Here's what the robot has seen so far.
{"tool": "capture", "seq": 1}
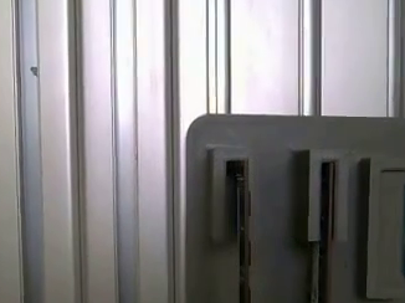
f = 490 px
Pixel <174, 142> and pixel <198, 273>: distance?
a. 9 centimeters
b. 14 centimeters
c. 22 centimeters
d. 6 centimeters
d

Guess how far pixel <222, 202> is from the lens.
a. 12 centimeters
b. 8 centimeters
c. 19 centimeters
c

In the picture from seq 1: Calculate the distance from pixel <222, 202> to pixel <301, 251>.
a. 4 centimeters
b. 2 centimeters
a

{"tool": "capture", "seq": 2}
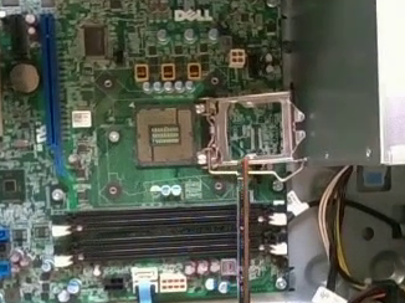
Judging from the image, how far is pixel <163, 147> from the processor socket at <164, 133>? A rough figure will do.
1 centimeter

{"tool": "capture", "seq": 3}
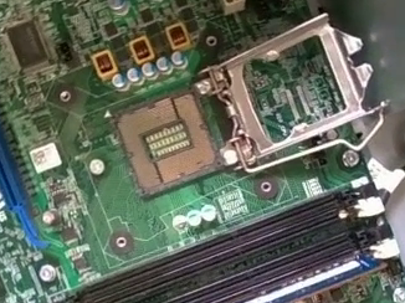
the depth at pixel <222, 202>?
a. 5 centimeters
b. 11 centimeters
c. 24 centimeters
c

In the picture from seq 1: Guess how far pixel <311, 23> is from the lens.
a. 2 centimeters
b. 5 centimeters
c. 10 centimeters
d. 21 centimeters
d

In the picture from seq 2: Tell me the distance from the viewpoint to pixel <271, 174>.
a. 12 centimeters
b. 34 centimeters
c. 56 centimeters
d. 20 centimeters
b

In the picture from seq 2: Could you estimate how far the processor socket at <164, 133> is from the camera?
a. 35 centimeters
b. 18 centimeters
a

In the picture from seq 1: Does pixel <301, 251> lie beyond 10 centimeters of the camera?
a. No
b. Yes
b

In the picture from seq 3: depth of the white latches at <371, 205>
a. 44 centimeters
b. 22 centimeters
b

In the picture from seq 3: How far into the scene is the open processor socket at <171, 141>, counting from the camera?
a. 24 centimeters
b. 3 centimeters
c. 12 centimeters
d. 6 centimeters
a

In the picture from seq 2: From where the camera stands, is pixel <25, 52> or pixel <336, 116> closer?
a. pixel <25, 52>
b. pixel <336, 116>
b

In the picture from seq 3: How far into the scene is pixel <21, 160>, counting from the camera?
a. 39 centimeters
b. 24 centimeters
b

